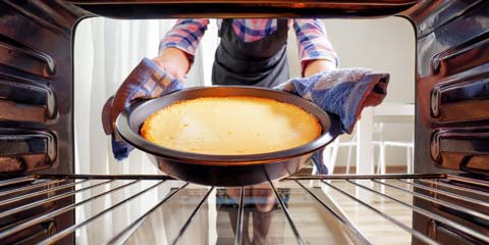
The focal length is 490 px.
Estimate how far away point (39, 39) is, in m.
0.714
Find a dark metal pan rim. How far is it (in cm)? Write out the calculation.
Pixel: (228, 159)
Endpoints: (120, 135), (336, 135)
Span in pixels = 336 - 120 = 216 px
Real span ~ 25.5 cm
Depth = focal length * real span / span in pixels = 490 * 25.5 / 216 = 57.8 cm
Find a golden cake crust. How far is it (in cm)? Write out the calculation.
Pixel: (230, 127)
Endpoints: (141, 129), (320, 125)
Span in pixels = sqrt((320 - 141)**2 + (129 - 125)**2) = 179 px
Real span ~ 25.9 cm
Depth = focal length * real span / span in pixels = 490 * 25.9 / 179 = 70.9 cm
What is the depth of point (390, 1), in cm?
62.7
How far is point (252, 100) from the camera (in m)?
0.800
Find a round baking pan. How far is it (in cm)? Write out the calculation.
Pixel: (224, 163)
Endpoints: (118, 133), (330, 141)
Span in pixels = sqrt((330 - 118)**2 + (141 - 133)**2) = 212 px
Real span ~ 25.3 cm
Depth = focal length * real span / span in pixels = 490 * 25.3 / 212 = 58.5 cm
